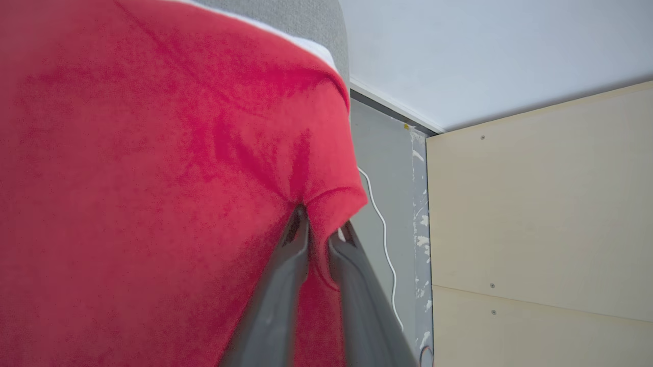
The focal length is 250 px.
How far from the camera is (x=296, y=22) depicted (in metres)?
0.21

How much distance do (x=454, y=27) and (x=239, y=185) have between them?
55.4 centimetres

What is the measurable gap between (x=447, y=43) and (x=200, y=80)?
563mm

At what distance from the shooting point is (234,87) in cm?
12.3

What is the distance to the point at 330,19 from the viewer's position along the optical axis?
0.24m

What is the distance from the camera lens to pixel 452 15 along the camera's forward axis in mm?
443

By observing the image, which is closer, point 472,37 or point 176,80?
point 176,80

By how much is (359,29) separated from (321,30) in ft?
1.06

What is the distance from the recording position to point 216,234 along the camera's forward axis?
12.4 centimetres

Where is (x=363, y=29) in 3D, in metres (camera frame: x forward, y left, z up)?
(0.485, -0.071, 0.337)

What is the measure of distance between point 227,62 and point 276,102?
2.8cm

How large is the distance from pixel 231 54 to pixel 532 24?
60.3 centimetres

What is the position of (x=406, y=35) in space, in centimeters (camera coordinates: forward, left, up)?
(49.7, -15.9, 33.4)

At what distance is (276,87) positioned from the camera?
0.400 ft

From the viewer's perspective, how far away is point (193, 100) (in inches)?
4.86

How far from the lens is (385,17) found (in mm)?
457

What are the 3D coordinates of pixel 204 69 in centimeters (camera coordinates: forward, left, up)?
(11.9, 5.9, 6.4)

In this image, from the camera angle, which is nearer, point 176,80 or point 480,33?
point 176,80

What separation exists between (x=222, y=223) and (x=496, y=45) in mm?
643

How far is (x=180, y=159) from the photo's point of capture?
0.409ft
